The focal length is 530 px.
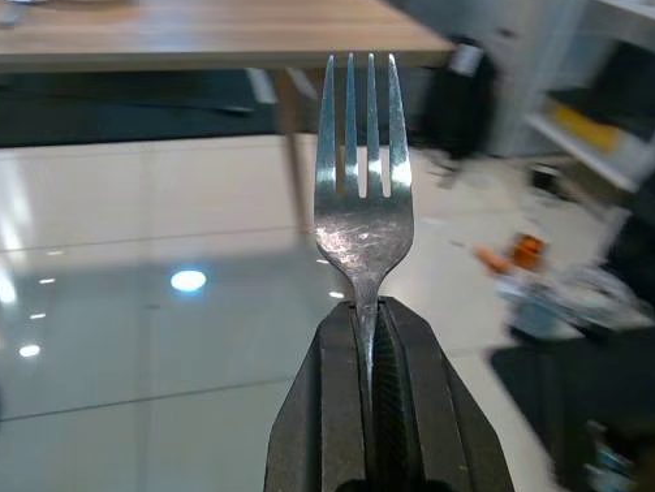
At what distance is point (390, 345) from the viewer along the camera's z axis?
0.280 ft

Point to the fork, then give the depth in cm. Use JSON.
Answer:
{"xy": [361, 197], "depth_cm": 12.4}

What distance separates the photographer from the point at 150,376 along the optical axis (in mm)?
1028

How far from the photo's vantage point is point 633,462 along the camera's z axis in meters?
0.86

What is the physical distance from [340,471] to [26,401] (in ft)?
3.55

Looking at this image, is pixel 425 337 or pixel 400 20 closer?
pixel 425 337

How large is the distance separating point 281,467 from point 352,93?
0.319 ft

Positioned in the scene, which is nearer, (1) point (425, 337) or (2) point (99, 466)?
(1) point (425, 337)

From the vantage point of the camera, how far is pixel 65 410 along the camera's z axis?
3.109 ft

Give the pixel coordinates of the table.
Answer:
[189, 29]

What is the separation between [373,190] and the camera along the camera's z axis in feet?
0.41

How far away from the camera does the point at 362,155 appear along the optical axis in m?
0.13

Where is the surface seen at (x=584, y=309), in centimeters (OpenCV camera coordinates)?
(60.6, 15.0, 126.9)

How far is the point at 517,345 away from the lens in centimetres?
117.2

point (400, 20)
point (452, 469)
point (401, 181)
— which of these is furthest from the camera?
point (400, 20)

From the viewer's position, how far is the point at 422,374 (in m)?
0.08

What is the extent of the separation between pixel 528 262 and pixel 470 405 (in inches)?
54.96

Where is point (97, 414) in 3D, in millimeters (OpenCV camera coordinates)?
(-423, 309, 947)
